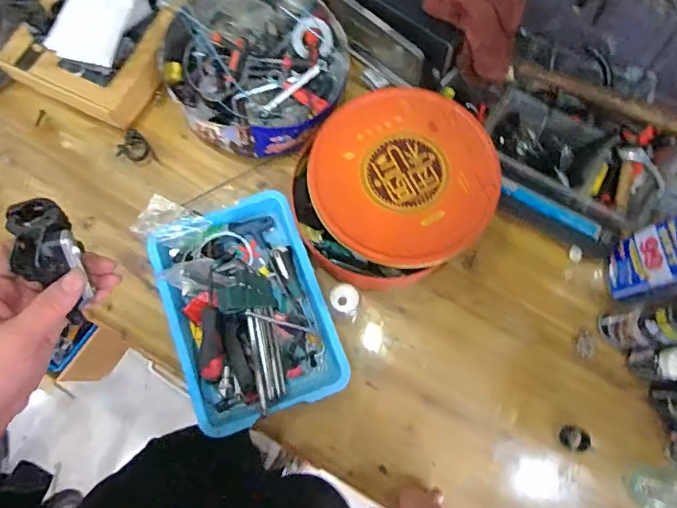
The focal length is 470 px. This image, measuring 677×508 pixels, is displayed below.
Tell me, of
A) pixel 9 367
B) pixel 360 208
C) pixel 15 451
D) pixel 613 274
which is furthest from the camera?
pixel 15 451

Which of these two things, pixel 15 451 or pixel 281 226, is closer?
pixel 281 226

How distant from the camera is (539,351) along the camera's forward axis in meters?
0.733

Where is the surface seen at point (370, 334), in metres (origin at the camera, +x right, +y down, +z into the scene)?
(0.049, 0.125, 0.725)

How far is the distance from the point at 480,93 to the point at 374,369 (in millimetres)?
485

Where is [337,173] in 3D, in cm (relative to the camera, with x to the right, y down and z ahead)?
(-0.2, -11.7, 67.9)

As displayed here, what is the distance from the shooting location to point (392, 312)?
0.730 metres

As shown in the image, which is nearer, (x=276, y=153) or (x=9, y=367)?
(x=9, y=367)

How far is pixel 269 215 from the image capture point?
29.59 inches

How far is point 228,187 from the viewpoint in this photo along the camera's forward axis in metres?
0.780

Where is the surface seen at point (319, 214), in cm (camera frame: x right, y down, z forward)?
(-2.8, -5.7, 67.5)

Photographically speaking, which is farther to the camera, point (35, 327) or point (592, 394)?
point (592, 394)

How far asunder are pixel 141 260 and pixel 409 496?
51.8 cm

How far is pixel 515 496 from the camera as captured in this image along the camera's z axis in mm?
702

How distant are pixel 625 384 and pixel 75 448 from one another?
1.431m

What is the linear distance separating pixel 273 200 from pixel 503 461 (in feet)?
1.773

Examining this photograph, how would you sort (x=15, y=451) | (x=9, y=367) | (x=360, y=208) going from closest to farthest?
(x=9, y=367) → (x=360, y=208) → (x=15, y=451)

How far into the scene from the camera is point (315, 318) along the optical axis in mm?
707

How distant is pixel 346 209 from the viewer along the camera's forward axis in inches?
26.57

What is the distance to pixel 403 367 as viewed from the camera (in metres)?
0.730

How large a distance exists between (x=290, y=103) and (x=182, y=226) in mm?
277

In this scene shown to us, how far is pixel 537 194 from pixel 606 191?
111mm

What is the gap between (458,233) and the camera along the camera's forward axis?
2.176 ft
